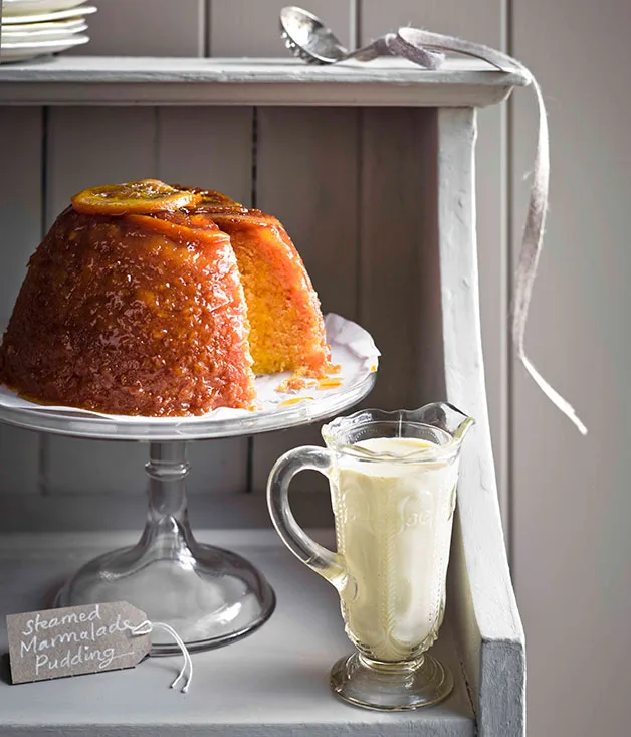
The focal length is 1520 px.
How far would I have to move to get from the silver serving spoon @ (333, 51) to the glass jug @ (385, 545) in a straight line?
33.1 cm
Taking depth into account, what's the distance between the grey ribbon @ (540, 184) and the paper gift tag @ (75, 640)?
38.0 cm
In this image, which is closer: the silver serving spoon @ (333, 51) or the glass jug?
the glass jug
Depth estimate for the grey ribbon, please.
91.2 cm
